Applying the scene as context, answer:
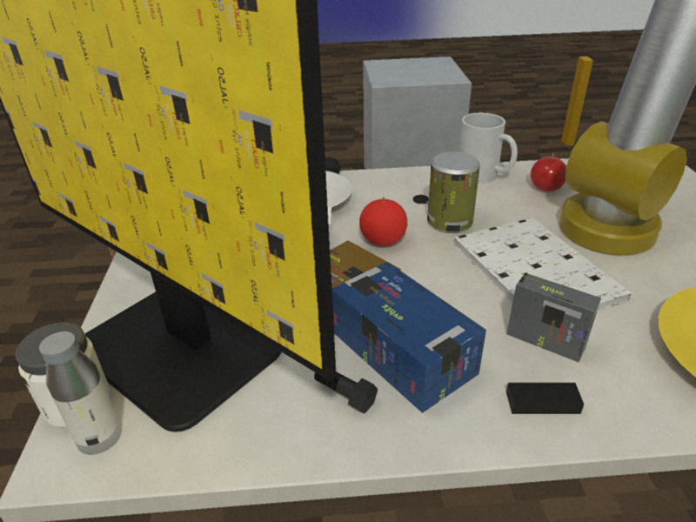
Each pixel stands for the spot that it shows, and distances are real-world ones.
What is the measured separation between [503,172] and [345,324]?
499 mm

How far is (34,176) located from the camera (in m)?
0.71

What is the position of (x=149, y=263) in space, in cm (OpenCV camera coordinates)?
(-21.7, 0.2, 60.8)

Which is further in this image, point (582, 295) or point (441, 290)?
point (441, 290)

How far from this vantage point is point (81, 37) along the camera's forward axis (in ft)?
1.56

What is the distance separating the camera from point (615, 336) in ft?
2.25

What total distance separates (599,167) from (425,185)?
0.31 metres

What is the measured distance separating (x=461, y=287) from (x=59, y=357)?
19.70 inches

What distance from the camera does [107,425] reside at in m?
0.56

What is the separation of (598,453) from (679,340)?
0.20 m

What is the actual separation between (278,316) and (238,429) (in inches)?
6.83

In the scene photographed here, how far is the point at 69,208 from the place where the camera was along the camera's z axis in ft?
2.25

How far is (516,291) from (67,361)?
47.8 centimetres

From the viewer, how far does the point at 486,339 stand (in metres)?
0.69

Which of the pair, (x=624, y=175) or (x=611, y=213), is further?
(x=611, y=213)

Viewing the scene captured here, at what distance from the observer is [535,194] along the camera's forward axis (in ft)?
3.22

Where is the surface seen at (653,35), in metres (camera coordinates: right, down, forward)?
(0.394, -0.291, 0.716)

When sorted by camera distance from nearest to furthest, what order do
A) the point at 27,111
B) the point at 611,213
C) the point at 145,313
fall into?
the point at 27,111 < the point at 145,313 < the point at 611,213

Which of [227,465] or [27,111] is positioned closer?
[227,465]

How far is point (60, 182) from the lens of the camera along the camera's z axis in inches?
26.06

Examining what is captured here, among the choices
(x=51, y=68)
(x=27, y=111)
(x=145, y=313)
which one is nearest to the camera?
(x=51, y=68)

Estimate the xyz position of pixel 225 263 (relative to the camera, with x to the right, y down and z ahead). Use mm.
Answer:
(-110, 2, 500)

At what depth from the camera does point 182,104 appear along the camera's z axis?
16.80 inches
